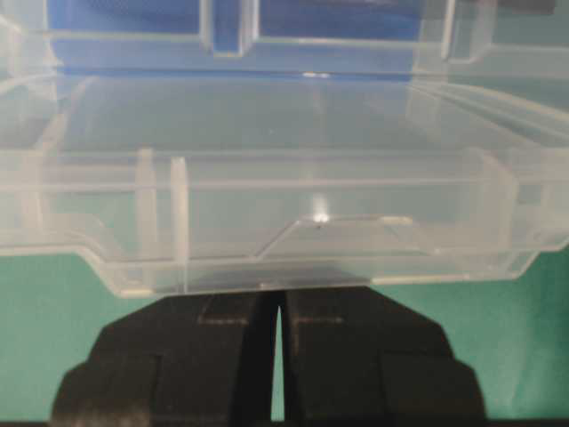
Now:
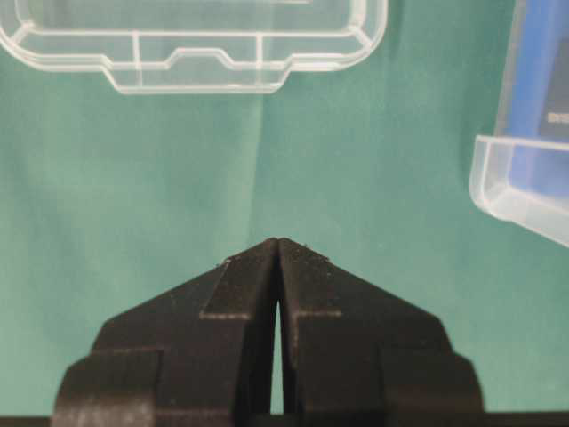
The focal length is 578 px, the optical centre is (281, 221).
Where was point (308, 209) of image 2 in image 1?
out of view
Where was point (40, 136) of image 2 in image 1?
out of view
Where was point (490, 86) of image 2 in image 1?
out of view
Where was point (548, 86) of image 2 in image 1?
out of view
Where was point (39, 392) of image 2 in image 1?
out of view
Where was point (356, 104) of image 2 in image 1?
out of view
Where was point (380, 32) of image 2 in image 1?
out of view
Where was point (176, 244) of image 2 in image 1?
out of view
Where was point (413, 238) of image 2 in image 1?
out of view
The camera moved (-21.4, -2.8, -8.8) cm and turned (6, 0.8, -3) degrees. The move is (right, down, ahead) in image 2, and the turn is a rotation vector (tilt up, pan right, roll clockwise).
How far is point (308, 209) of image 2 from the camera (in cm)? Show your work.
In image 1: out of view, so can't triangulate
Estimated depth: about 32.9 cm
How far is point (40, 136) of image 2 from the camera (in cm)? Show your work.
In image 1: out of view, so can't triangulate
Estimated depth: about 29.7 cm
